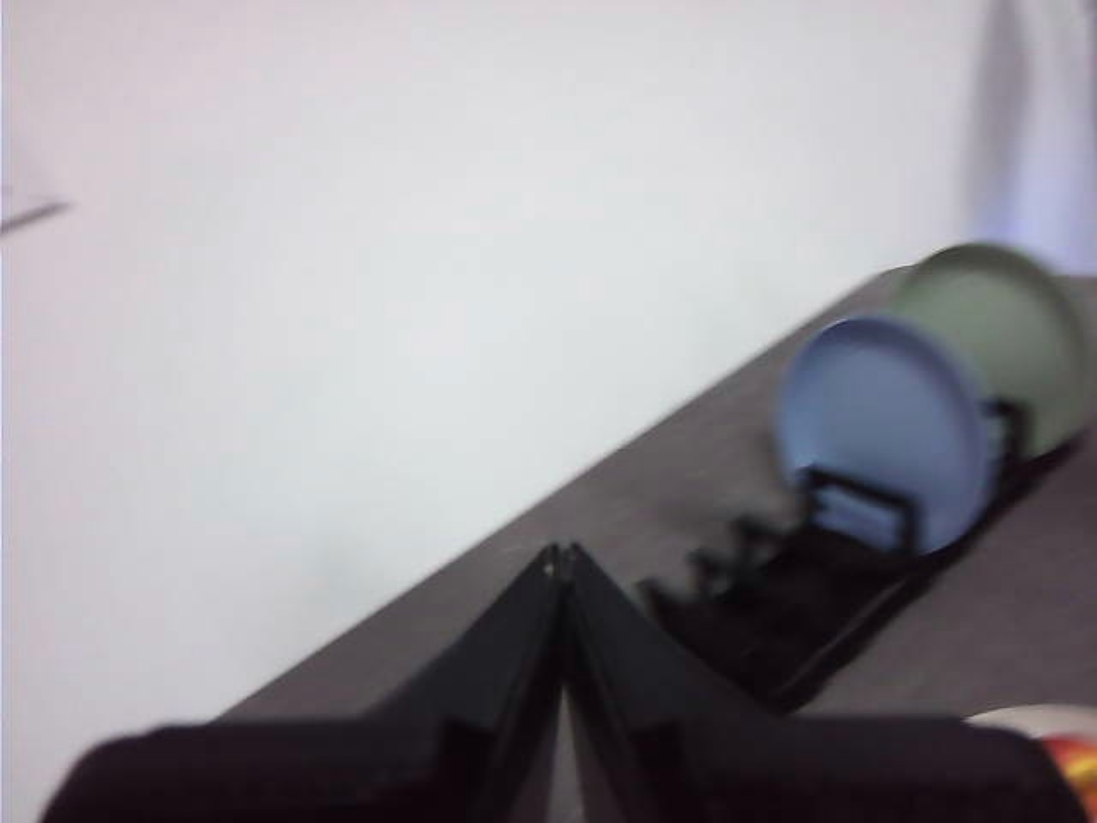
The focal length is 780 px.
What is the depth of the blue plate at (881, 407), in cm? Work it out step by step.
Physical size ≈ 19.0 cm
Edges: (789, 370), (993, 479)
Size in pixels = √((993 − 789)² + (479 − 370)²) = 231 px
Depth = focal length × physical size / size in pixels = 780 × 19.0 / 231 = 64.2 cm
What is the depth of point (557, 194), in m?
0.827
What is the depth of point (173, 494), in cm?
68.9
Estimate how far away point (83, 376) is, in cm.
63.1
